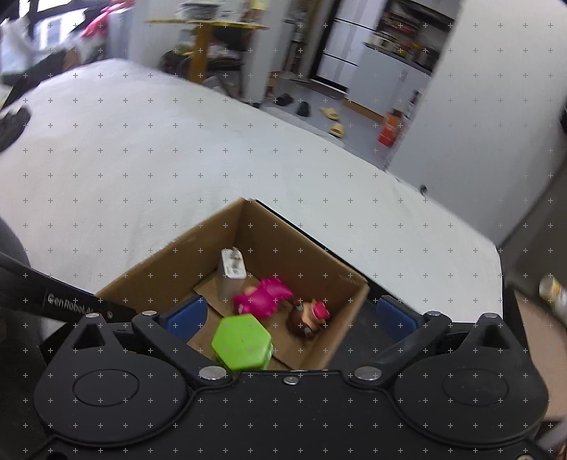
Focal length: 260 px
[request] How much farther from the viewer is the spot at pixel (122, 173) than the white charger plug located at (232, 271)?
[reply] By about 0.133 m.
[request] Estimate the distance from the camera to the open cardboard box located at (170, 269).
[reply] The open cardboard box located at (170, 269) sits about 0.224 m away.
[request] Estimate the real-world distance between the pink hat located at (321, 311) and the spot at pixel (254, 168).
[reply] Just about 0.327 m.
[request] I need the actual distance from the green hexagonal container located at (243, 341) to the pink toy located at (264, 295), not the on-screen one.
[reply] Around 0.062 m, point to point.
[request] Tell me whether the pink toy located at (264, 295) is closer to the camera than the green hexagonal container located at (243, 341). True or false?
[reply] False
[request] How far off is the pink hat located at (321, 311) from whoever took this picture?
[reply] The depth is 0.254 m.
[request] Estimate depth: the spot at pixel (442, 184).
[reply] Its depth is about 1.314 m.
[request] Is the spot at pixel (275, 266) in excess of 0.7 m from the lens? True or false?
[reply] False
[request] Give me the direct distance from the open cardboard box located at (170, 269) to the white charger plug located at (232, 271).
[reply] Close to 0.061 m.
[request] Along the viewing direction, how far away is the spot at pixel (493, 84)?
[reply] 0.859 m.
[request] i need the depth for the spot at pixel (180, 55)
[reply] About 1.210 m from the camera.
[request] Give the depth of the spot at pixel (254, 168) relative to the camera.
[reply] Close to 0.492 m.
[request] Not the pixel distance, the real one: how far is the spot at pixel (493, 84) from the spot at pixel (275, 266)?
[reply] Somewhere around 1.405 m.
